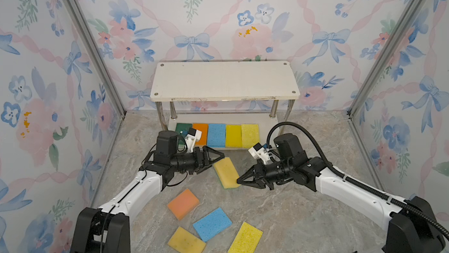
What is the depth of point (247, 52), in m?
1.020
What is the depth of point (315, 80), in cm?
112.9
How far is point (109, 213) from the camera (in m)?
0.457
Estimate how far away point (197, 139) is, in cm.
80.3
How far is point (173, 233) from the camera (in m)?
0.844
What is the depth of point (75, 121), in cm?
88.3
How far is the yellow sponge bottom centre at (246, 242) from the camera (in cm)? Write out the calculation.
Real size ≈ 7.9 cm
Opposite edges: (235, 237), (256, 248)
Size in the image = sqrt((256 - 235)^2 + (248 - 237)^2) = 24 px
Focal length ≈ 240 px
Distance from the camera = focal length * real size / size in the image = 240 * 7.9 / 24 = 79.0 cm
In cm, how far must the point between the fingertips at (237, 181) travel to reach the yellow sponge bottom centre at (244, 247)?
23.5
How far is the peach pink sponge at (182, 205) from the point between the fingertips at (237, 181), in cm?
26.9
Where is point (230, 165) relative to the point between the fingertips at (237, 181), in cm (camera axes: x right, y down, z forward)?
-2.2, -4.7, 3.6
